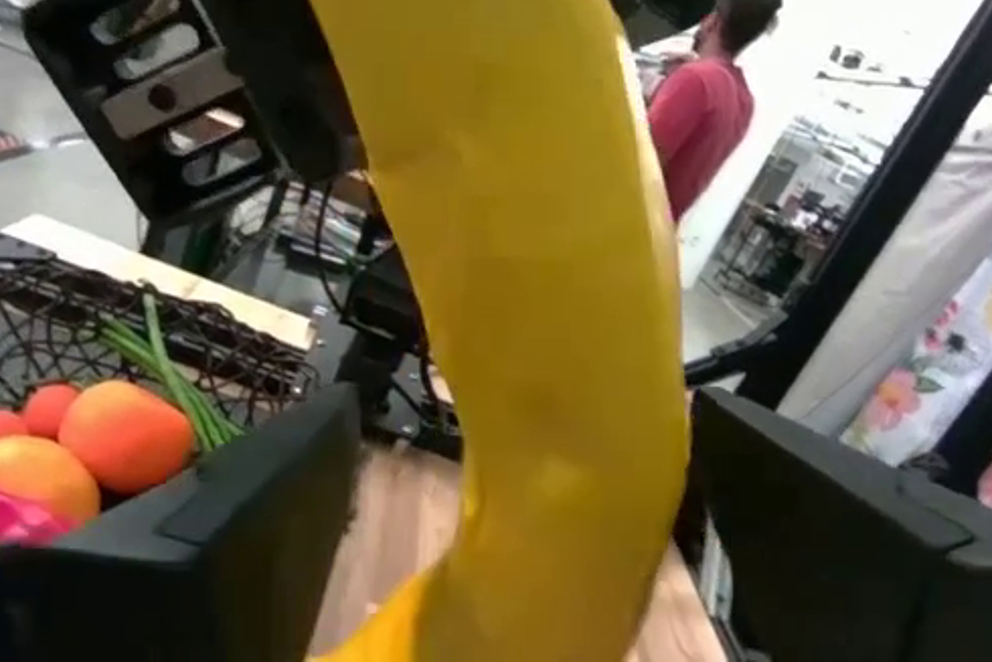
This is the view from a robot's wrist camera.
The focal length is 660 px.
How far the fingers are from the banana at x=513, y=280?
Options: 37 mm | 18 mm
37 mm
